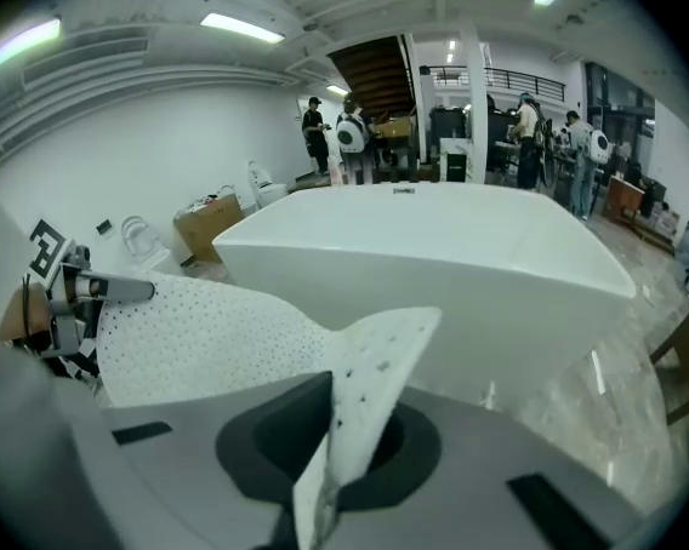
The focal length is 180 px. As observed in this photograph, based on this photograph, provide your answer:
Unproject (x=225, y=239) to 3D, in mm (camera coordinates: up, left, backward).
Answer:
(166, 536, -728)

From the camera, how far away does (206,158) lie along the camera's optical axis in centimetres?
212.3

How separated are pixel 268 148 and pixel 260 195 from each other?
1.171 m

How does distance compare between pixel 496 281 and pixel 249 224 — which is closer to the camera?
pixel 496 281

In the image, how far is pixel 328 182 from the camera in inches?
140.50

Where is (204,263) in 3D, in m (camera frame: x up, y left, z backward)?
(0.169, 1.861, -2.069)

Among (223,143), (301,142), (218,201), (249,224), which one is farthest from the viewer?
(301,142)

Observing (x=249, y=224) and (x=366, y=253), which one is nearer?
(x=366, y=253)

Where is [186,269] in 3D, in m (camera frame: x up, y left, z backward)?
(0.097, 2.207, -2.066)

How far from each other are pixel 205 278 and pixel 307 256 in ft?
6.234

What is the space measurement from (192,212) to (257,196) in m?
1.600

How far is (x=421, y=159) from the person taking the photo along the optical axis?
2871mm

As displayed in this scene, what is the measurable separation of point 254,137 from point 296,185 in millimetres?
1370

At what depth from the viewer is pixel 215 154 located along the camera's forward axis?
2230 mm

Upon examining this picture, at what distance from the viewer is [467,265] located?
0.317m

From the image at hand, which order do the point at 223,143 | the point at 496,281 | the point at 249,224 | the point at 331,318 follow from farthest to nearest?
the point at 223,143
the point at 249,224
the point at 331,318
the point at 496,281

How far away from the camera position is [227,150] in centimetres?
240.0

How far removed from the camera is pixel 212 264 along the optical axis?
6.471ft

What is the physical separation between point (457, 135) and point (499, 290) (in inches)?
133.17

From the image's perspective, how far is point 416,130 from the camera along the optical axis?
2619mm

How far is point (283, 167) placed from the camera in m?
3.618

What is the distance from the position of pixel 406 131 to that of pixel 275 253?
10.295 feet

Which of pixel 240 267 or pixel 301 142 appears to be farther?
pixel 301 142
